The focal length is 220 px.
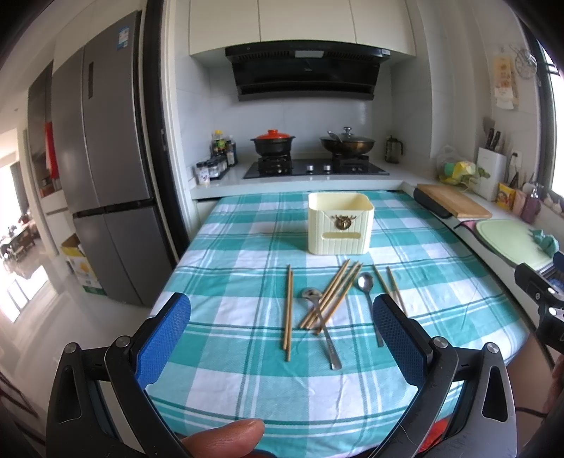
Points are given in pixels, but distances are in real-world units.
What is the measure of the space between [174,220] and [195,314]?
2.279 feet

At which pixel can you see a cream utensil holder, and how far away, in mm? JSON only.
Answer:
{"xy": [340, 222], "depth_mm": 494}

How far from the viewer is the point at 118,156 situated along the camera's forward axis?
0.80 metres

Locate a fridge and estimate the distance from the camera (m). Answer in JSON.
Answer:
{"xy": [102, 165], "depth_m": 0.817}

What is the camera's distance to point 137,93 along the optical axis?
0.66m

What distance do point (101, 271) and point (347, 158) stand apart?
1.81m

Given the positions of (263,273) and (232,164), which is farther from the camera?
(232,164)

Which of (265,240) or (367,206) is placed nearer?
(367,206)

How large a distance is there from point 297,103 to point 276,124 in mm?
210

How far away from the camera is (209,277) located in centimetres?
49.2

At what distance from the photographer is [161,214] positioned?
94.7 cm

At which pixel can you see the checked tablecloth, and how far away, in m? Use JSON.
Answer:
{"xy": [232, 254], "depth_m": 0.576}

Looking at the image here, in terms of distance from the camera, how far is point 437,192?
2.291 ft

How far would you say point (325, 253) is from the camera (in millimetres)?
541

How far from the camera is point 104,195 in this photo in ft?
2.94

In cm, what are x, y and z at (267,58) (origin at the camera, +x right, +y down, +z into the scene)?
(-7.3, -96.8, 91.5)

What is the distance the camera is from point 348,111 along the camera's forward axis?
4.141 ft

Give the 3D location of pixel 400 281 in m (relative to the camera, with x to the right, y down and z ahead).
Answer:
(0.273, 0.110, 0.431)

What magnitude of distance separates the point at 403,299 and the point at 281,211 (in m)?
0.53

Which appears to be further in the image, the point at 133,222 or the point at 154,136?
the point at 133,222
